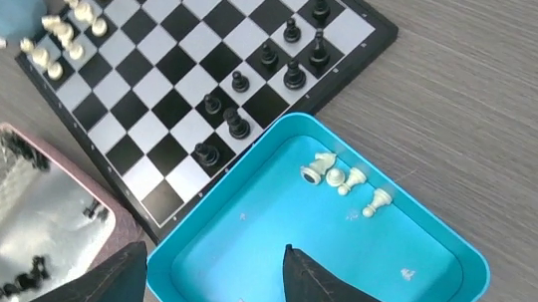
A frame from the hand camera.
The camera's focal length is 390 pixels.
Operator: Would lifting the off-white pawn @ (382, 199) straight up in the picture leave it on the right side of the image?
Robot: Yes.
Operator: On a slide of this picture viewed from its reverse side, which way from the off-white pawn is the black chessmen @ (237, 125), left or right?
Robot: Right.
